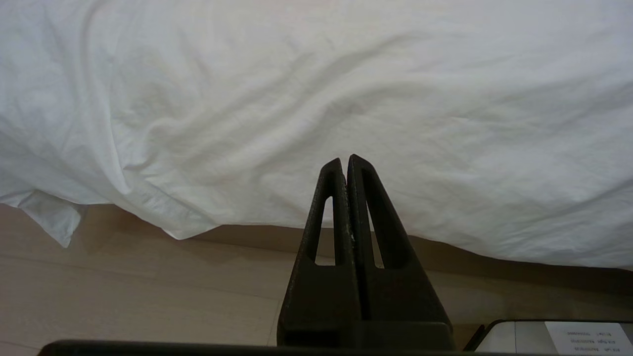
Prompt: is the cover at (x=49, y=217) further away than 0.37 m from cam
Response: Yes

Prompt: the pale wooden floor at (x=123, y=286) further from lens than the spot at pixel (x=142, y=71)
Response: Yes

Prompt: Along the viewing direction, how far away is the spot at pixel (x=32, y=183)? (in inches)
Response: 22.8 in.

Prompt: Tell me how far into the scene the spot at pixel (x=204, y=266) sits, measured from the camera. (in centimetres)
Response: The camera is 83.9 cm from the spot at pixel (x=204, y=266).

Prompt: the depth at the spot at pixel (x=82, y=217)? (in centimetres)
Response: 74.8 cm or so.

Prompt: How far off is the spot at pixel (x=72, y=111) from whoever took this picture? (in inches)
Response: About 17.8 in.

